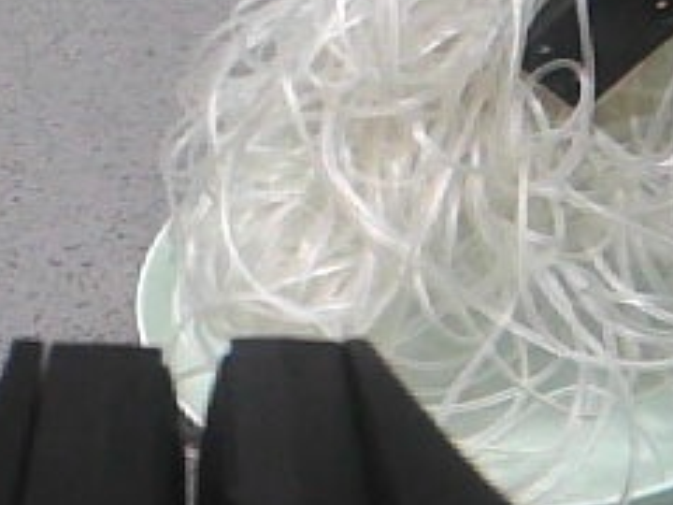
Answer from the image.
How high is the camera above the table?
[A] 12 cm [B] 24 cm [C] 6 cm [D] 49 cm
B

